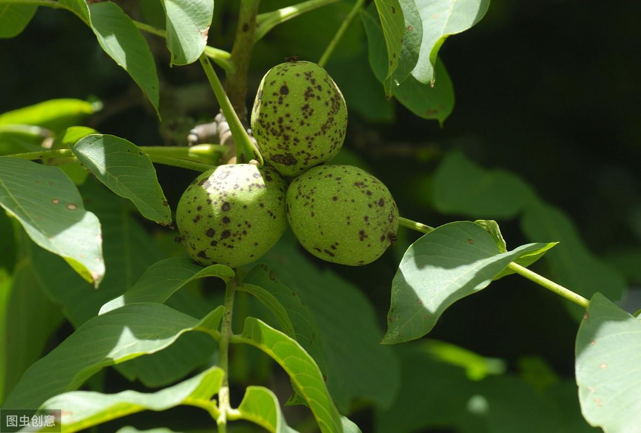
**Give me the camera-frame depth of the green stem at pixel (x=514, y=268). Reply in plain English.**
The green stem at pixel (x=514, y=268) lies at roughly 412 mm from the camera.

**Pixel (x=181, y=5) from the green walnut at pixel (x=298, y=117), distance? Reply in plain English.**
The distance separating pixel (x=181, y=5) and the green walnut at pixel (x=298, y=117) is roughly 69 mm.

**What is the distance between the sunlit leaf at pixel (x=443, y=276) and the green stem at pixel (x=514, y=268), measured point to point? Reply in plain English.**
A string stretched from the sunlit leaf at pixel (x=443, y=276) to the green stem at pixel (x=514, y=268) would measure 34 mm.

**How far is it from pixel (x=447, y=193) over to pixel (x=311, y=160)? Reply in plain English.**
As the crow flies, pixel (x=447, y=193) to pixel (x=311, y=160) is 178 mm.

